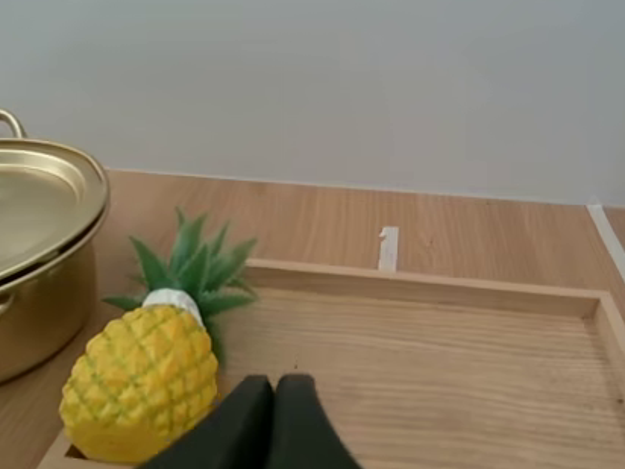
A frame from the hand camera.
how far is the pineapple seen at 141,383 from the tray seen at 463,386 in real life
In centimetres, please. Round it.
Estimated: 16 centimetres.
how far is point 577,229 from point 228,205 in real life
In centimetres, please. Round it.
Estimated: 27 centimetres.
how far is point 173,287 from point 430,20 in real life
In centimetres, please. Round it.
Estimated: 27 centimetres.
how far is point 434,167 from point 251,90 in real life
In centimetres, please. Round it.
Estimated: 16 centimetres.
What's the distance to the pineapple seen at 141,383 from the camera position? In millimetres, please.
It's roughly 225 millimetres from the lens.
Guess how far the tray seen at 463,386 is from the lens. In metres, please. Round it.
The tray seen at 463,386 sits about 0.29 metres away.
